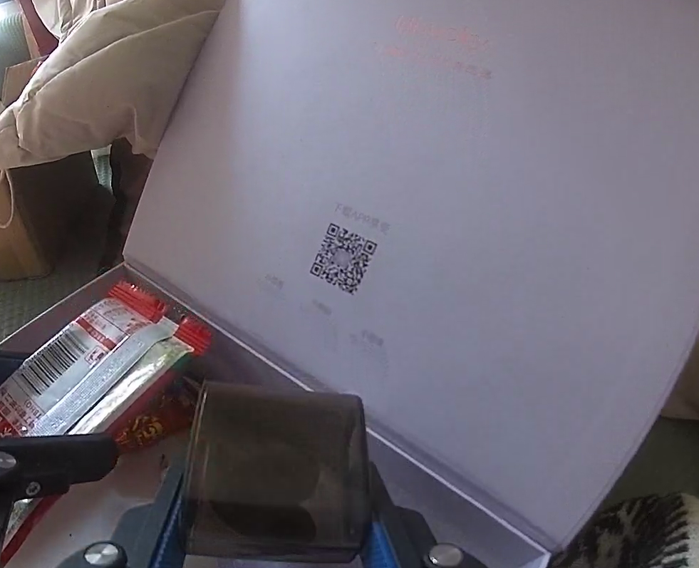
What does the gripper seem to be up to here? It seems to be reaching into an open box that holds snack-like packets.
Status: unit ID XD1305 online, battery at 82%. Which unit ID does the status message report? The status message reports unit ID XD1305.
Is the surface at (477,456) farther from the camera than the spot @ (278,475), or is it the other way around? surface at (477,456)
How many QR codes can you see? One
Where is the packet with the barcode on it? Inside the open box
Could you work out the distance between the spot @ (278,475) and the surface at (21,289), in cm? 27.6
